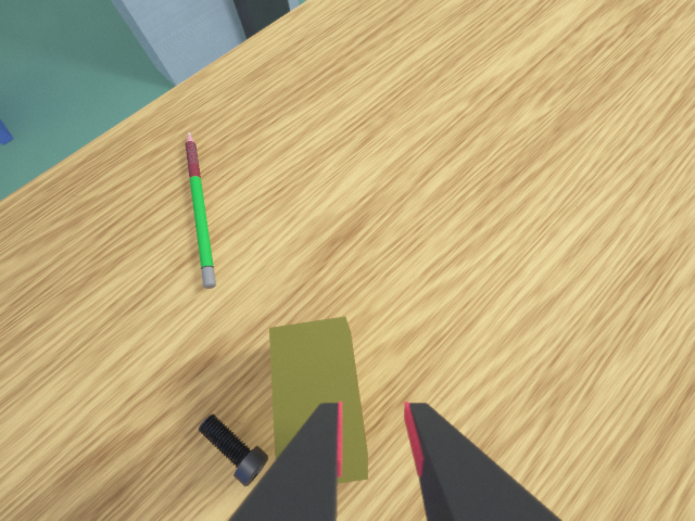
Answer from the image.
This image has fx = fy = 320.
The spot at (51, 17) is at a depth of 58 in.
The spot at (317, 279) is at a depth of 9 in.
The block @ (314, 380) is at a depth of 6 in.
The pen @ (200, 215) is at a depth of 10 in.
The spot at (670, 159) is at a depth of 10 in.
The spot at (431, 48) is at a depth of 12 in.
